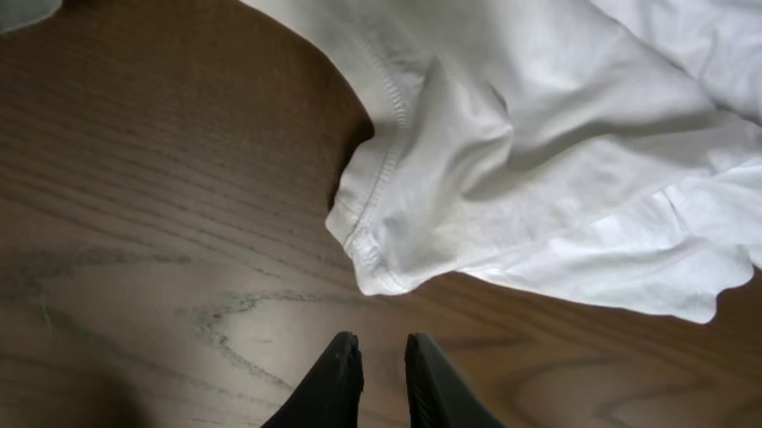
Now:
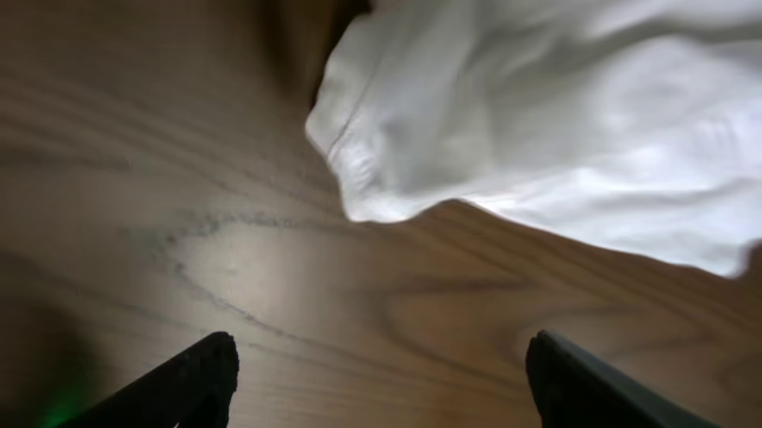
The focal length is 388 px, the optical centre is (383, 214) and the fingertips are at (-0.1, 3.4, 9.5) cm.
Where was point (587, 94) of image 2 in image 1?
[539, 186]
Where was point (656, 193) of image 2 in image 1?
[623, 253]
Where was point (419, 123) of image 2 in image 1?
[413, 217]
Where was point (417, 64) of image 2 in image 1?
[408, 174]
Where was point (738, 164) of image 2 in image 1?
[685, 227]
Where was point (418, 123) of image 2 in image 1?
[412, 217]
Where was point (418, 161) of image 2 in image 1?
[414, 245]
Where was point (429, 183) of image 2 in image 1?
[424, 262]
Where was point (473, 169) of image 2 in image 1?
[456, 250]
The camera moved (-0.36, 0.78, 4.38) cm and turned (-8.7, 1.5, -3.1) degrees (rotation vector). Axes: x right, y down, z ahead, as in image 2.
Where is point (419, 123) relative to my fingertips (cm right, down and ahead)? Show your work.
In image 1: (413, 217)
Lens distortion: small
With the camera's turn undone = (413, 217) rotated by (8.7, -1.5, 3.1) degrees = (404, 159)
Shift in y = 159 - 123 = 36 px
Pixels from centre = 159 - 214 = -55 px
Depth = (focal length · move down - pixels from centre · move ahead) / shift = (388 · 0.78 - (-55) · 4.38) / 36 = (302.64 - (-240.9)) / 36 = 543.54 / 36 = 15.1 cm
Right of the camera = (x - centre x) · depth / focal length = (419 - 383) · 15.1 / 388 = 1.4 cm
Down from the camera = (y - centre y) · depth / focal length = (123 - 214) · 15.1 / 388 = -3.5 cm
Offset = (right, down, depth) - fingertips = (1.4, -3.5, 15.1) - (-0.1, 3.4, 9.5) = (1.5, -6.9, 5.6) cm
Between the fingers? no
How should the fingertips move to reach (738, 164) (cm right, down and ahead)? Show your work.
In image 1: (685, 227)
Lens distortion: small
With the camera's turn undone = (685, 227) rotated by (8.7, -1.5, 3.1) degrees = (670, 184)
Shift in x = 670 - 738 = -68 px
Pixels from centre = 670 - 383 = 287 px
Depth = (focal length · move right - pixels from centre · move ahead) / shift = (388 · (-0.36) - 287 · 4.38) / (-68) = (-139.68 - 1257.06) / (-68) = -1396.74 / (-68) = 20.5 cm
Right of the camera ≈ 19.0 cm
Down from the camera ≈ -2.7 cm
Offset = (right, down, depth) - fingertips = (19.0, -2.7, 20.5) - (-0.1, 3.4, 9.5) = (19.1, -6.1, 11.0) cm
Between the fingers? no
